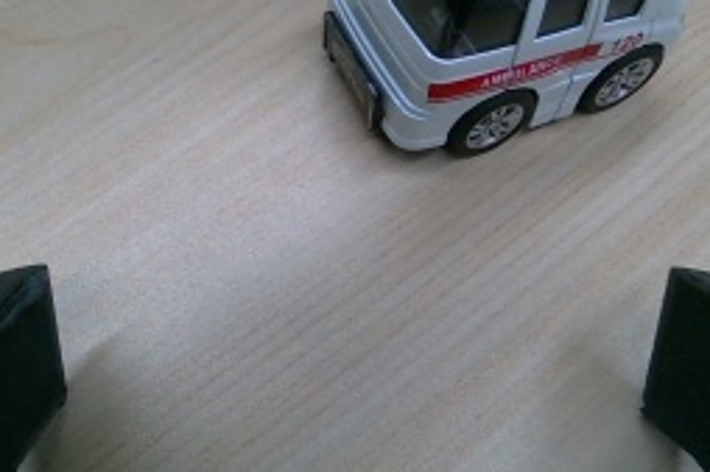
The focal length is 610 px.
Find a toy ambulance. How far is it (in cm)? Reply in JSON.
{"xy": [501, 29], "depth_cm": 9.5}
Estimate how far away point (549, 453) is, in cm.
9.7
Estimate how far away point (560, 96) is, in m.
0.11
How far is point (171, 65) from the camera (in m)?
0.13
